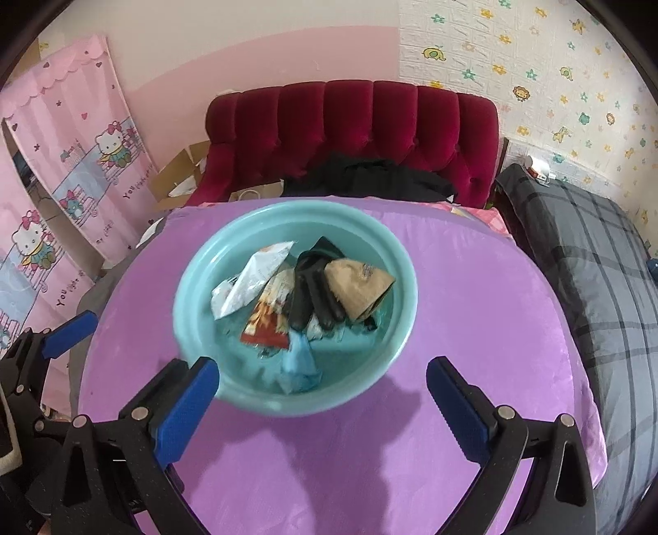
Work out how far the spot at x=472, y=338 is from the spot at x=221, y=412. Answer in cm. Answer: 33.7 centimetres
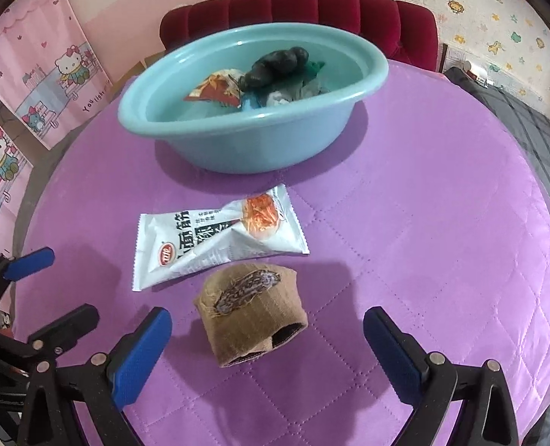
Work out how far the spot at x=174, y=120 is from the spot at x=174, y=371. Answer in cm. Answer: 26.6 centimetres
